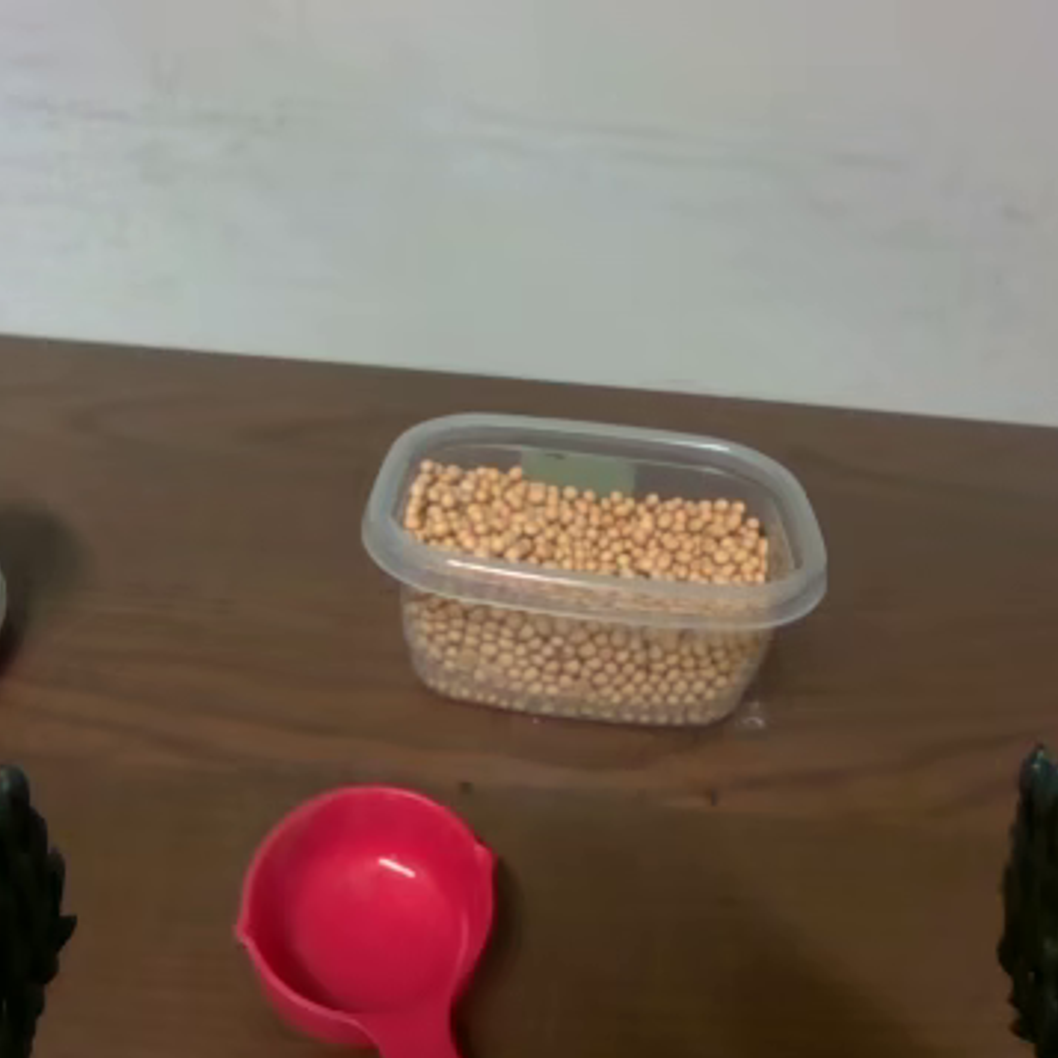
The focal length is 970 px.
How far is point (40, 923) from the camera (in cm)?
9.4
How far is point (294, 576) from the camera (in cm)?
41.5
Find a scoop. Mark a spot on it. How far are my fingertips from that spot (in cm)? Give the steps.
Where the fingertips would meet: pixel (510, 882), depth ≈ 9.5 cm
Scoop: pixel (366, 914), depth ≈ 26.2 cm
Ahead = object depth - fingertip depth = 26.2 - 9.5 = 16.7 cm
Right of the fingertips ≈ -4.0 cm
Down from the fingertips ≈ 7.1 cm
Total distance = √(ahead² + right² + down²) = √(16.7² + (-4.0)² + 7.1²) = 18.6 cm
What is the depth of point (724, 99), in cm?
53.6
